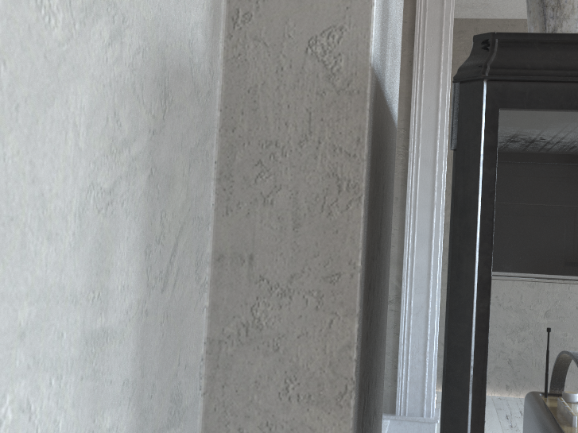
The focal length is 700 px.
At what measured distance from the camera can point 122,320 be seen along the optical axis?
69 cm

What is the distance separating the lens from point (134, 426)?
72 centimetres

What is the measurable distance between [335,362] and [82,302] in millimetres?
367

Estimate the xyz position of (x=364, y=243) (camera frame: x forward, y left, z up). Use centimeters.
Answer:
(89, -10, -3)

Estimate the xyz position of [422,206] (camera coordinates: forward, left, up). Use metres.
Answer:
(3.83, -0.73, 0.05)

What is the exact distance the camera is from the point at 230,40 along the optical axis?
0.92 m

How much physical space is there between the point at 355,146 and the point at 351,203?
7cm

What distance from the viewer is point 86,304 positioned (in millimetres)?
617

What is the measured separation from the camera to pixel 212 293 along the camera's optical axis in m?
0.91

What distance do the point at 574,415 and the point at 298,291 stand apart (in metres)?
0.36

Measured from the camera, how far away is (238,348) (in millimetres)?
901

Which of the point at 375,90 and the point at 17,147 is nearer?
the point at 17,147

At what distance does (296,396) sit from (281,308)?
0.11 meters

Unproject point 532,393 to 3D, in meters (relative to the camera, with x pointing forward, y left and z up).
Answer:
(0.76, -0.27, -0.20)

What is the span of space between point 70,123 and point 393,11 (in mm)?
697

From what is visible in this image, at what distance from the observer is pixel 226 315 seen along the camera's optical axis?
907 mm

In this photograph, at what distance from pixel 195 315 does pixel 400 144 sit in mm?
3154

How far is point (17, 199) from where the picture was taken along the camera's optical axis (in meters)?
0.52

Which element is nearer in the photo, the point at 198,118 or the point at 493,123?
the point at 493,123

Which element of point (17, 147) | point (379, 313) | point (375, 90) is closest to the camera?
point (17, 147)

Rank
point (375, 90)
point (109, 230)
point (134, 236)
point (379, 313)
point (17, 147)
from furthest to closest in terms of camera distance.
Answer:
point (379, 313) → point (375, 90) → point (134, 236) → point (109, 230) → point (17, 147)

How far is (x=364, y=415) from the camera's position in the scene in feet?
3.24

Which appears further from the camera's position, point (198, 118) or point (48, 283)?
point (198, 118)
